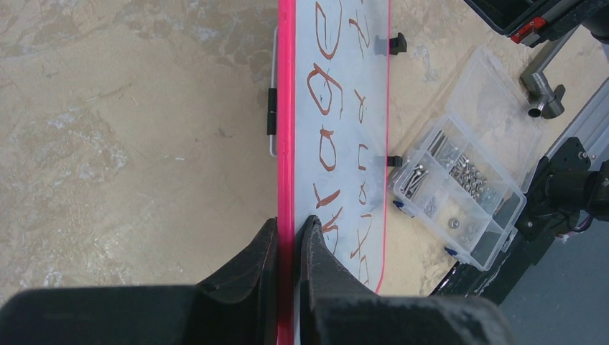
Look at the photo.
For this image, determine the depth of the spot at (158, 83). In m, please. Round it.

0.32

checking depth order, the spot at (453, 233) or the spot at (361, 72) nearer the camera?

spot at (361, 72)

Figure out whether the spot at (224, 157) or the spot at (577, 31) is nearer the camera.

spot at (224, 157)

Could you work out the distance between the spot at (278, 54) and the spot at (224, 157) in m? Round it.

0.24

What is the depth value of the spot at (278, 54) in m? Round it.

0.12

